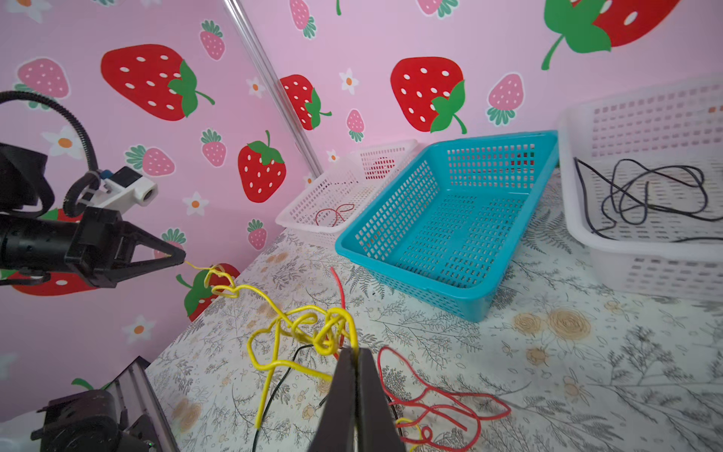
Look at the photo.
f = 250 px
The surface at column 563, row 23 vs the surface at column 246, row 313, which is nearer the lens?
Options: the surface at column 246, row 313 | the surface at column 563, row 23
the surface at column 563, row 23
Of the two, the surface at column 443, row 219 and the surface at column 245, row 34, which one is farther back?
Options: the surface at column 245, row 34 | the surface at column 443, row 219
the surface at column 245, row 34
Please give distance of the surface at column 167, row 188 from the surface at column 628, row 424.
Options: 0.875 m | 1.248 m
0.875 m
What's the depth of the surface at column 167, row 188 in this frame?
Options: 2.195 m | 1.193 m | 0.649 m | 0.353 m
0.649 m
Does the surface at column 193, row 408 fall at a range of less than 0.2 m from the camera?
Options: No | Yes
No
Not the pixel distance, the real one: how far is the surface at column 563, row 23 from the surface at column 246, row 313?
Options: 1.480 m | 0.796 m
0.796 m
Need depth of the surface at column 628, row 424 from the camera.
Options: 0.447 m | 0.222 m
0.222 m
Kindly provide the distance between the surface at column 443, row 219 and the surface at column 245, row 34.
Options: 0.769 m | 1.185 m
0.769 m
